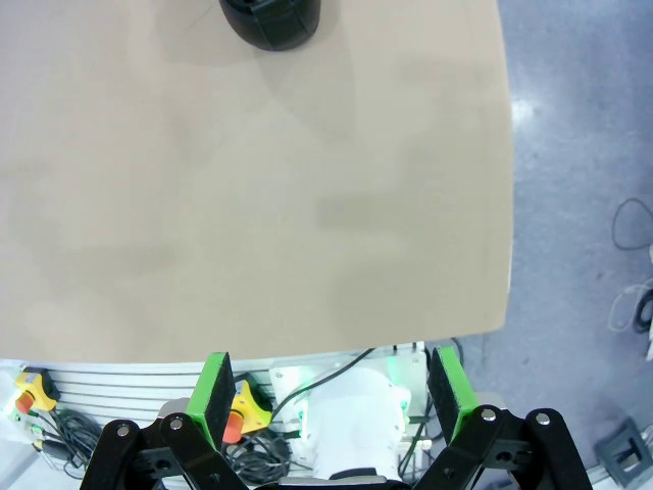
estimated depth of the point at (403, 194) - 318 millimeters
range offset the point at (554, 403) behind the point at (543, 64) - 540 millimeters
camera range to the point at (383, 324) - 368 millimeters
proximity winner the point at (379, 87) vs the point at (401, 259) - the point at (379, 87)
